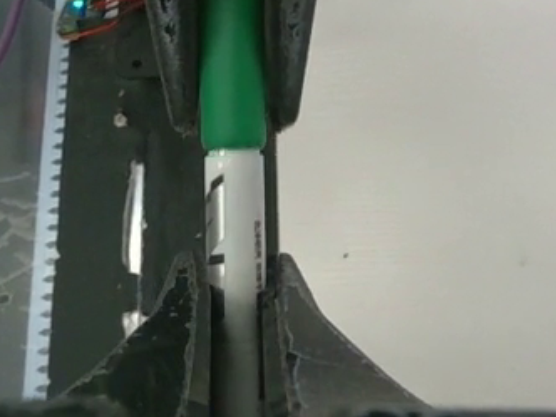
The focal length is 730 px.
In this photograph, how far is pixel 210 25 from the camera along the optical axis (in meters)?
0.12

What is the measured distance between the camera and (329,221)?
17.54 inches

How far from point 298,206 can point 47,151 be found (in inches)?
6.59

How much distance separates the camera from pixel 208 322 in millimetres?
104

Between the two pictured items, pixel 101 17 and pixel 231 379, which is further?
pixel 101 17

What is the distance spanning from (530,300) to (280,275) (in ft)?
1.10

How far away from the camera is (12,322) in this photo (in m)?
0.43

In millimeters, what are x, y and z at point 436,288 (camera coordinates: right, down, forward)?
(92, 47, 430)

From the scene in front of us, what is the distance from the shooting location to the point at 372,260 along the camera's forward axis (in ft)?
1.43

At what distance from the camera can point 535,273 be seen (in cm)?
43.0

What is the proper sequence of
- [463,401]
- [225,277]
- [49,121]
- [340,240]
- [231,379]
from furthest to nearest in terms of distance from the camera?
[49,121] > [340,240] > [463,401] > [225,277] > [231,379]

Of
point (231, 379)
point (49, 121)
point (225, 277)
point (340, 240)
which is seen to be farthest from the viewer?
point (49, 121)

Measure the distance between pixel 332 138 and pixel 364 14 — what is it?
0.09m

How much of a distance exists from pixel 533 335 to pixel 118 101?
294mm

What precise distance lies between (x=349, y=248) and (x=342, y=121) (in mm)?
84

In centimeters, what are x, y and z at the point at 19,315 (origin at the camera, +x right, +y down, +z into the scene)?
(-15.6, 6.4, 43.2)

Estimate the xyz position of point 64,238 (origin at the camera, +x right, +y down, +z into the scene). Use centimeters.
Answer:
(-13.3, 1.8, 44.6)

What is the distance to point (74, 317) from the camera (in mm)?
430

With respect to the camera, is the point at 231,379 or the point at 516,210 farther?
the point at 516,210

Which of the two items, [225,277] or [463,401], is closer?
[225,277]

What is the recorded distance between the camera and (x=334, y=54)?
481 mm

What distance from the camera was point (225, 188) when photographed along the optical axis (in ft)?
0.39

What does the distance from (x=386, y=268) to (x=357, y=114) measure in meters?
0.10
